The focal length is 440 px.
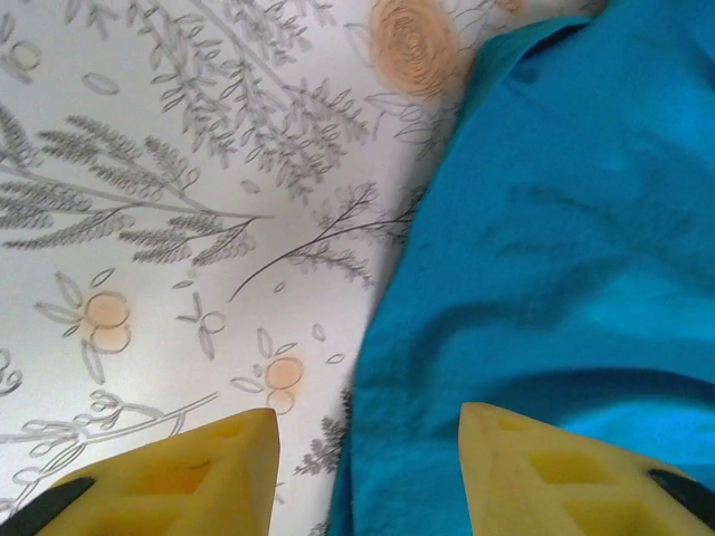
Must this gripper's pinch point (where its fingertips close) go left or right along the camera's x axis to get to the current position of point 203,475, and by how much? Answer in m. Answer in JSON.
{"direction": "left", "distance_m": 0.027}

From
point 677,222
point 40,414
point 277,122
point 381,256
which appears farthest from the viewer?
point 677,222

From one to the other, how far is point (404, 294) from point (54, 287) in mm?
110

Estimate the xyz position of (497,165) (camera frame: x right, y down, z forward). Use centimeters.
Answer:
(5.6, -4.2, 17.9)

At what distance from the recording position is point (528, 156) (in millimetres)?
185

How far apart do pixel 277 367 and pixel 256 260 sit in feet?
0.122

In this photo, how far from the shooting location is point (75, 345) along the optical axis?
0.387 ft

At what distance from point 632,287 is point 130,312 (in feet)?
0.646

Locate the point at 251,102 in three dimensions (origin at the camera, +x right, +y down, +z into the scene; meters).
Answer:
(-0.034, -0.052, 0.135)

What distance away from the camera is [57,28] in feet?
0.362

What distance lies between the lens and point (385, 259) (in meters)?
0.164

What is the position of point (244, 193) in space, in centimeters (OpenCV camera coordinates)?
(-3.7, -2.4, 13.7)

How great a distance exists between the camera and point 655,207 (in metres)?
0.215

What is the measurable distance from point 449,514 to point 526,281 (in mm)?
100

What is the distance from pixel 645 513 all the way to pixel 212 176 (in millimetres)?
127

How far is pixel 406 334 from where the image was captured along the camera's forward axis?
166 millimetres

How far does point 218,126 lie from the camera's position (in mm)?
131

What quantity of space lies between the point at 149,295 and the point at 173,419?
39 mm

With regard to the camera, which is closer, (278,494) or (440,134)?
(278,494)

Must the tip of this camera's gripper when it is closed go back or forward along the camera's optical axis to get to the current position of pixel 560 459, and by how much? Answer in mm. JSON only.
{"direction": "back", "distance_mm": 23}

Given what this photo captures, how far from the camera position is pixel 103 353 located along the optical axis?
0.121 m

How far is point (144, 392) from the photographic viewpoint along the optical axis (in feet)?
0.418

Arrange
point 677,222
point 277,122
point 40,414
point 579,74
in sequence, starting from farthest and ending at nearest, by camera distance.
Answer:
point 677,222
point 579,74
point 277,122
point 40,414

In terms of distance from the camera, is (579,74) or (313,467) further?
(579,74)

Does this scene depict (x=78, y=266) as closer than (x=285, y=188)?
Yes

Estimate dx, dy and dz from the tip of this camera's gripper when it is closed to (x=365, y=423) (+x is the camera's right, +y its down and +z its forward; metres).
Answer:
(0.000, 0.023, 0.067)

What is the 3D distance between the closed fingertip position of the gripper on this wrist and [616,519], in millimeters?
48
